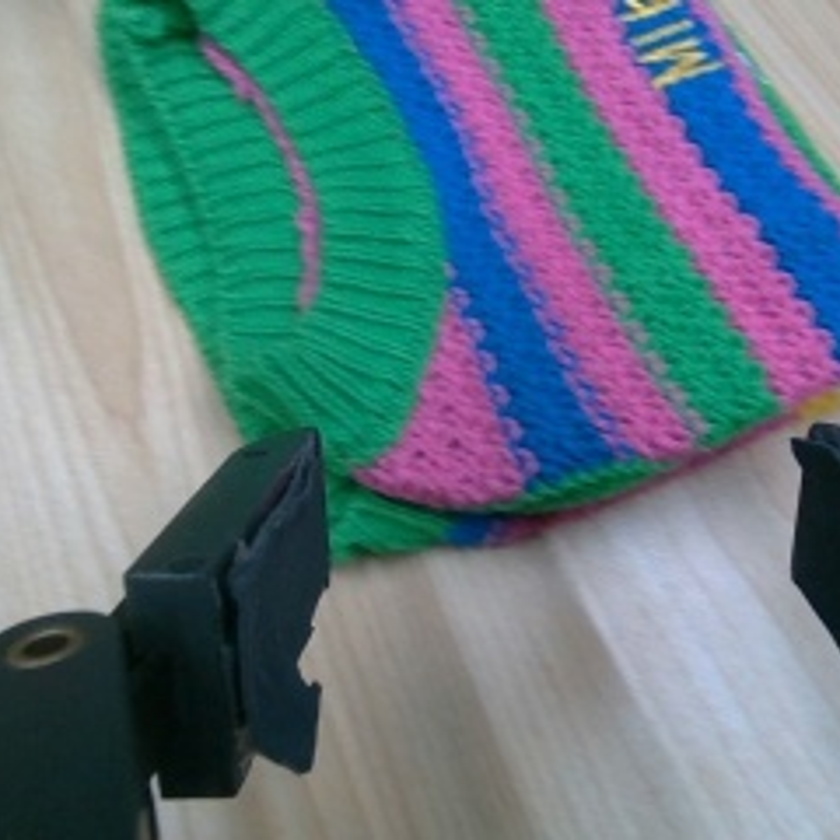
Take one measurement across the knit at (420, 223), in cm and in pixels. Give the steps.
True size ≈ 12.4 cm
Opposite edges: (191, 321), (761, 79)
Apparent size = √((761 − 191)² + (321 − 79)²) = 619 px
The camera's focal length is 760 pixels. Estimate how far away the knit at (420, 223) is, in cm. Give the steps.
Depth = focal length × true size / apparent size = 760 × 12.4 / 619 = 15.2 cm
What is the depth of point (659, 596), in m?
0.141
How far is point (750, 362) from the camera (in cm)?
13.6
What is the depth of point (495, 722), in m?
0.128
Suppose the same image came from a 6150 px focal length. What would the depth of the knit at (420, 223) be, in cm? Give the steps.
Depth = focal length × true size / apparent size = 6150 × 12.4 / 619 = 123.2 cm
